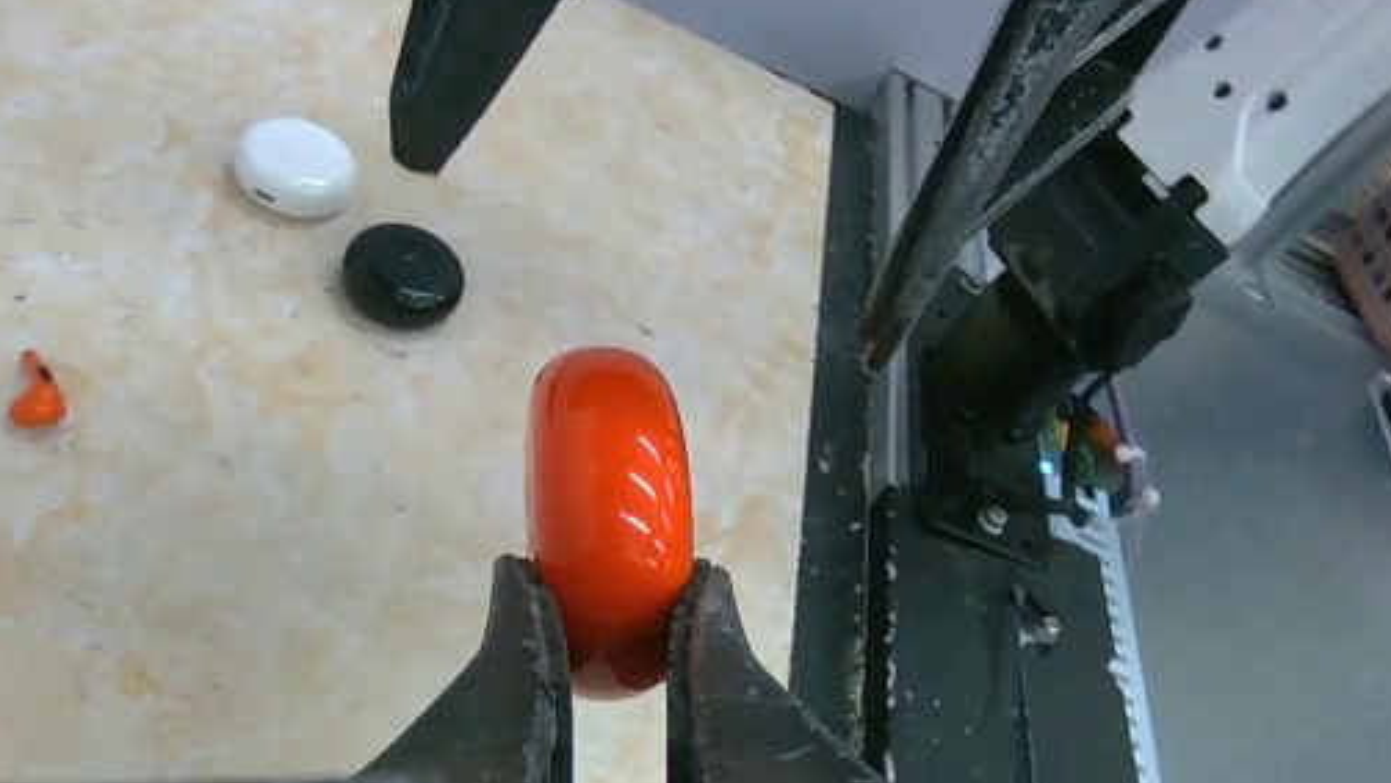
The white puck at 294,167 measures 1.8 inches across.
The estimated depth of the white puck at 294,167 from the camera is 17.2 inches.
